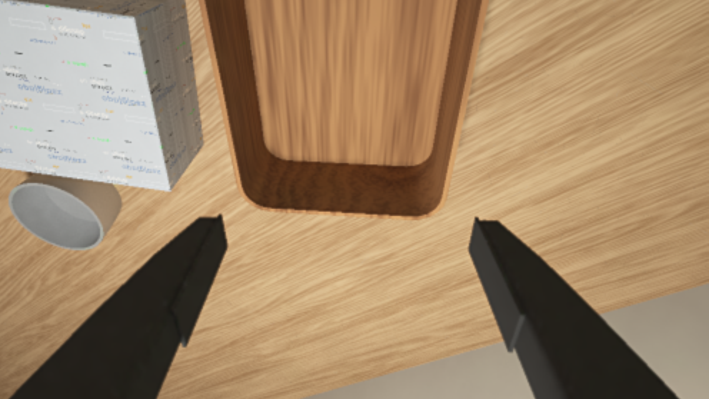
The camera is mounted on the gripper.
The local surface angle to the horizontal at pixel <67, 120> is 0 deg.
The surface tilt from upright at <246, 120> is 0 deg.
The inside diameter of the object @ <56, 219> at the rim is 0.075 meters.
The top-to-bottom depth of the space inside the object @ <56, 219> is 0.033 meters.
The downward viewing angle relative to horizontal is 49 deg.
